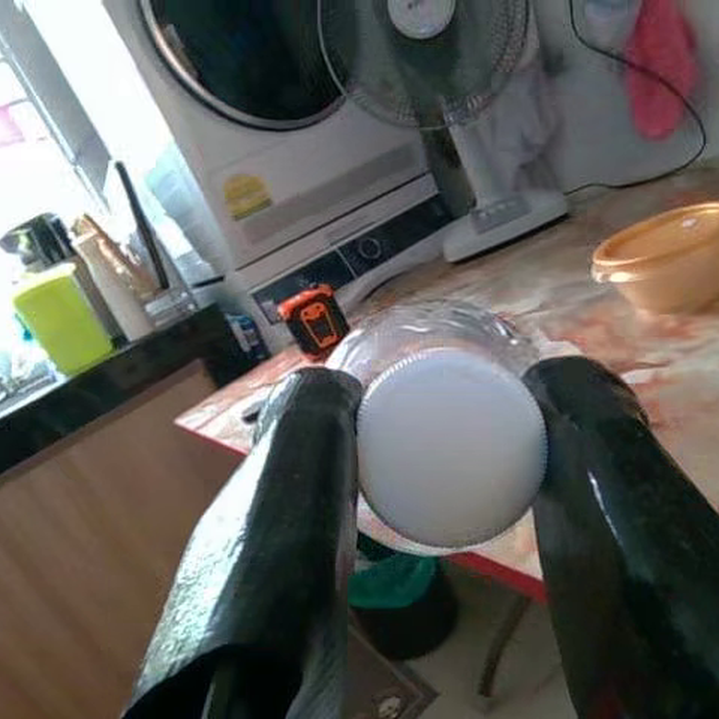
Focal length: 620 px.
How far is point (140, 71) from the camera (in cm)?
104.2
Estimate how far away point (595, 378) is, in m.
0.090
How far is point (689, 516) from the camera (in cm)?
6.5
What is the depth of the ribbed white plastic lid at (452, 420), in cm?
9.1
